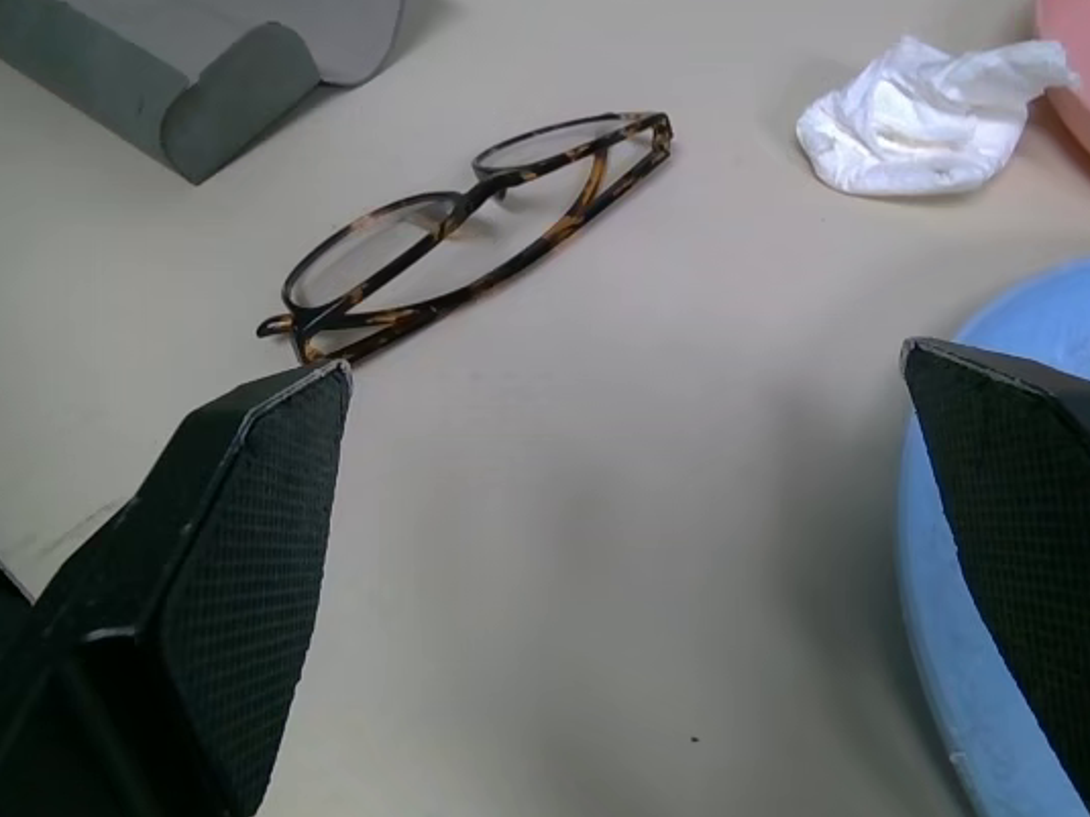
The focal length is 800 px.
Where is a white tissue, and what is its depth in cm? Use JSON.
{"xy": [932, 121], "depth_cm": 23.2}
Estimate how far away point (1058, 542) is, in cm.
7.2
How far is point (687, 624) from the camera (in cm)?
15.7
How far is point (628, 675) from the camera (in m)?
0.151
